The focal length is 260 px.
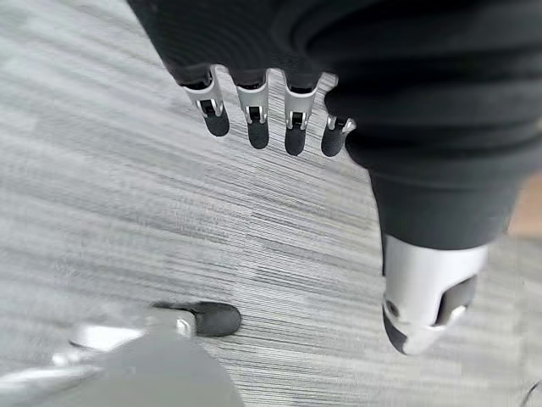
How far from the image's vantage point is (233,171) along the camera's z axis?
622 millimetres

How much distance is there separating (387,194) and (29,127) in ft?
2.277

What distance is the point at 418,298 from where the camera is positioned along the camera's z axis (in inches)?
2.88

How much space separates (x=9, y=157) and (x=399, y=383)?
100.5 cm

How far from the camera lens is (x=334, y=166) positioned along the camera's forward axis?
2.344ft

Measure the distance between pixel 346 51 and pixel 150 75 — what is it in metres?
0.682

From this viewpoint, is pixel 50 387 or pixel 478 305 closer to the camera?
pixel 50 387

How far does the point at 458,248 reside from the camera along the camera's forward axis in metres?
0.060

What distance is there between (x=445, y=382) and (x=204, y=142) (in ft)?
2.995

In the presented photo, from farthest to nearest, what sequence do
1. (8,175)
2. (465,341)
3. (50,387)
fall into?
(465,341)
(8,175)
(50,387)

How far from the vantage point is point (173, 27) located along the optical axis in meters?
0.069

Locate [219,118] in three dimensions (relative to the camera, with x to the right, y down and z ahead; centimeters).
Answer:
(-3.5, -6.2, 16.3)

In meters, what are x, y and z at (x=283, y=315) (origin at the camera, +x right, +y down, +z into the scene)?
(0.014, 0.226, 0.614)

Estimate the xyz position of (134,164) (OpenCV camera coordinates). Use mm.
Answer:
(-300, -112, 557)

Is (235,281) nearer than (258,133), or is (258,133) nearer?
(258,133)

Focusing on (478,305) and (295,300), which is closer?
(295,300)

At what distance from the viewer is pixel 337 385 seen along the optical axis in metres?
0.637

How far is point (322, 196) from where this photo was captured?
0.688 meters

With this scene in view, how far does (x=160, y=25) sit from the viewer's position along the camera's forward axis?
7.0 cm

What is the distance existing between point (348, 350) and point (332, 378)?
0.075 meters

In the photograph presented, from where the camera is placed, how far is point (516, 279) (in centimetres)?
89.5

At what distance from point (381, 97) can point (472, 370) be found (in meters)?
1.033

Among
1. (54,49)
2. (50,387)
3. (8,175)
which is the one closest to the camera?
(50,387)
